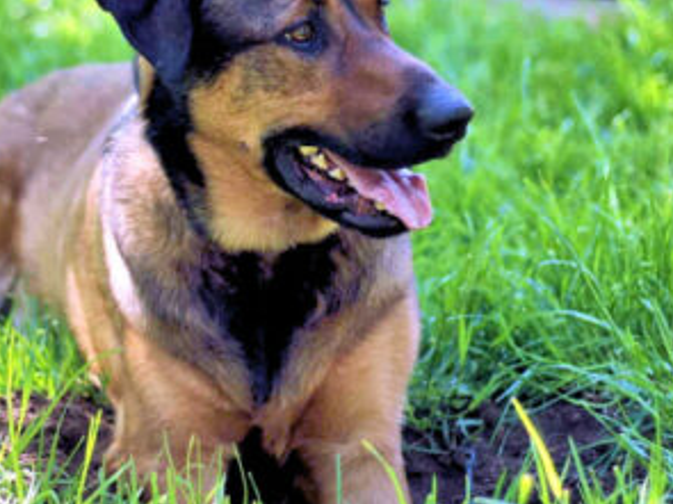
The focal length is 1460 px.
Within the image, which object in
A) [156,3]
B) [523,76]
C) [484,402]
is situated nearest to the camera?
[156,3]

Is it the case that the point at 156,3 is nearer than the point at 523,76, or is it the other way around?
the point at 156,3

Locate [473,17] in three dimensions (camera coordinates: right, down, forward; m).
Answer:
(0.55, -0.94, 5.86)

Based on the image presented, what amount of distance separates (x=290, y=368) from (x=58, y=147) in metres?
1.35

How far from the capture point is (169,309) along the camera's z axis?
326cm

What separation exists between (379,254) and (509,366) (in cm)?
51

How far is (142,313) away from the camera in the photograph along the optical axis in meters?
3.29

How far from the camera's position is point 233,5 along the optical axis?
10.4 ft

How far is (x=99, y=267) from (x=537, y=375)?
1.09m

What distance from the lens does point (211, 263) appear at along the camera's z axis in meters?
3.26

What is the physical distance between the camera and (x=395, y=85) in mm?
2984

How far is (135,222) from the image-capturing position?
3366 mm

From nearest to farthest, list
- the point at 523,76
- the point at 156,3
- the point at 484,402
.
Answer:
the point at 156,3
the point at 484,402
the point at 523,76

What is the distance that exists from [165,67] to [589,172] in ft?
5.88

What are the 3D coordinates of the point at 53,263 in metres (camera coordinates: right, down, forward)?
(-0.78, 0.03, 4.03)

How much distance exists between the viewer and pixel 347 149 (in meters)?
2.96

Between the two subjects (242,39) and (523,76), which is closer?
(242,39)

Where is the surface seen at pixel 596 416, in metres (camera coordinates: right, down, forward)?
(0.56, 0.35, 3.23)

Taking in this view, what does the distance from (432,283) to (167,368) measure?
36.7 inches

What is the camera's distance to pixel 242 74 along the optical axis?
3.11 meters

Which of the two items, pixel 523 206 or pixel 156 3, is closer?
pixel 156 3

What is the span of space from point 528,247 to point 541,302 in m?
0.27

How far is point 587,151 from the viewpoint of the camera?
15.0ft
